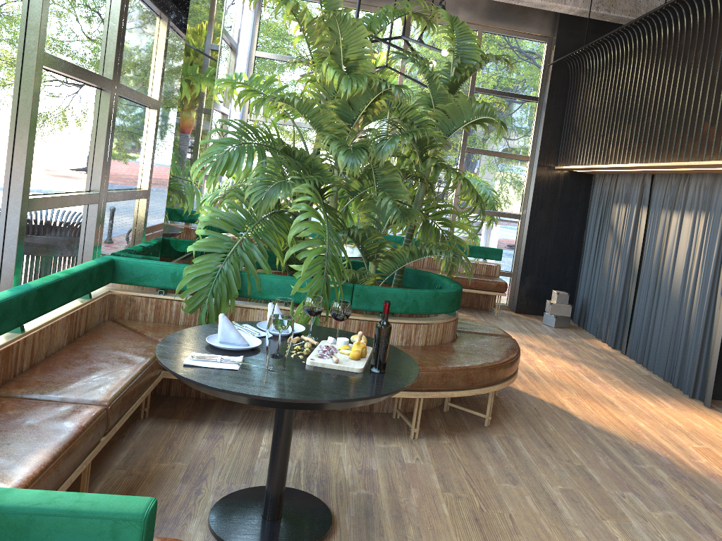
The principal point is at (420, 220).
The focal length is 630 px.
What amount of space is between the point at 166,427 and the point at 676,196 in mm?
5080

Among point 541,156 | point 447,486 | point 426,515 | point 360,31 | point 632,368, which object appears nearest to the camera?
point 426,515

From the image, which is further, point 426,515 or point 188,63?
point 188,63

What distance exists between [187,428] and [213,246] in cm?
107

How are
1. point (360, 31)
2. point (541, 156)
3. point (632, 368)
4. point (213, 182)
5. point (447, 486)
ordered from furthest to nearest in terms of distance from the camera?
point (541, 156), point (632, 368), point (360, 31), point (213, 182), point (447, 486)

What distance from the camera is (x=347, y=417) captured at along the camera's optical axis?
404 cm

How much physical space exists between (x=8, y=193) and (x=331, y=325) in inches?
77.0

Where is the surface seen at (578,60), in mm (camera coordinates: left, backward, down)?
(-2036, -8088, -2072)

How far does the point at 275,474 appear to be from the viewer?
2.69m

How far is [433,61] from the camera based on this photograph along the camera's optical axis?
18.4 ft

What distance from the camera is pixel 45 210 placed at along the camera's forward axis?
331cm

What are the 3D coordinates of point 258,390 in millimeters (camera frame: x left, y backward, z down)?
(570, -2202, 599)

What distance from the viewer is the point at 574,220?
857cm

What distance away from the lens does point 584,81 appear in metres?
7.91

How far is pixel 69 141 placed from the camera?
11.4 ft

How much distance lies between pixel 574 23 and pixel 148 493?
7.52 metres

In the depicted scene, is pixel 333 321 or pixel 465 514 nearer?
pixel 465 514

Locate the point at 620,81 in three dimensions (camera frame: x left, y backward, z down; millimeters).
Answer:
(-2204, -6926, -1541)

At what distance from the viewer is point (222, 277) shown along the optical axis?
152 inches

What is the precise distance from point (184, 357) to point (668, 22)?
5.32 metres

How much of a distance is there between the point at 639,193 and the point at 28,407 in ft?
20.2

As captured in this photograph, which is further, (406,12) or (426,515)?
(406,12)

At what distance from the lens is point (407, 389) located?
372 centimetres
